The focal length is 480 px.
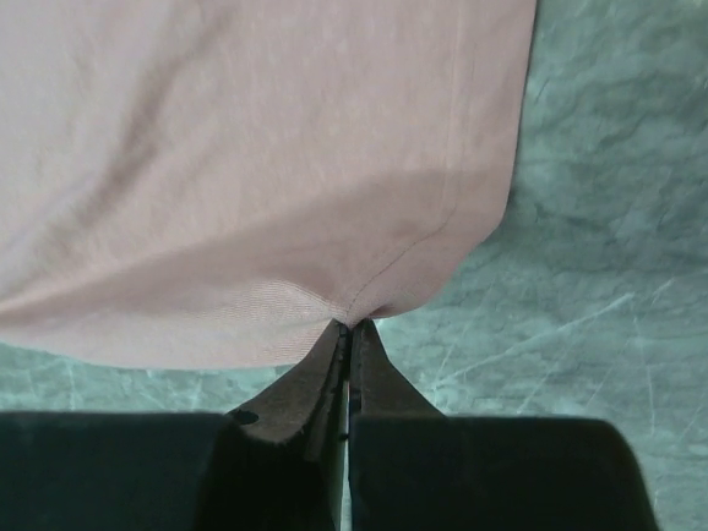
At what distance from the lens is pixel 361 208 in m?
0.199

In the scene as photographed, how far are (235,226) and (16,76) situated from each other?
11.8cm

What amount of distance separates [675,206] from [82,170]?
251 mm

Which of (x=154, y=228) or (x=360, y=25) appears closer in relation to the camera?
(x=360, y=25)

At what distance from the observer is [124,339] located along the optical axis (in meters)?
0.257

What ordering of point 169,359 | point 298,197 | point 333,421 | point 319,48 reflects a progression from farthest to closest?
point 169,359 → point 298,197 → point 319,48 → point 333,421

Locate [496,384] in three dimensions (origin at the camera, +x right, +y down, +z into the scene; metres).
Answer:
(0.064, 0.054, 0.215)

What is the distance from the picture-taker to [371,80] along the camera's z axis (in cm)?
18.0

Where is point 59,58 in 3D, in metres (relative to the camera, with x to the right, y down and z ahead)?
(-0.126, -0.089, 0.209)

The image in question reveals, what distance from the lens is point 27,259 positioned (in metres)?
0.255

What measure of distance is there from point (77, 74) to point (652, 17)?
0.222 metres

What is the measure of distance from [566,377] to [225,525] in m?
0.199

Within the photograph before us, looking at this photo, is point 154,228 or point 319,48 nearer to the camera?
point 319,48

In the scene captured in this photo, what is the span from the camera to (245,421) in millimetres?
72

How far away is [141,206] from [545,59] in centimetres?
18.2

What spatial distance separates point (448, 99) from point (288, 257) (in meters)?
0.094

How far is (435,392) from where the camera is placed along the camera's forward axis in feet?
0.737

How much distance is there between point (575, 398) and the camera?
8.16 inches

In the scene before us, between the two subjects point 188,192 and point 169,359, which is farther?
point 169,359

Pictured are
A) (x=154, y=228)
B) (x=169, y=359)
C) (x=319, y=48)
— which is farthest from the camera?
(x=169, y=359)

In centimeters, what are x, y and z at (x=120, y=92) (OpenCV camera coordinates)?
(-10.0, -7.4, 20.8)

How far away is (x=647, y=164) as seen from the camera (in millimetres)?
166

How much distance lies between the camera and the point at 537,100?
168 mm
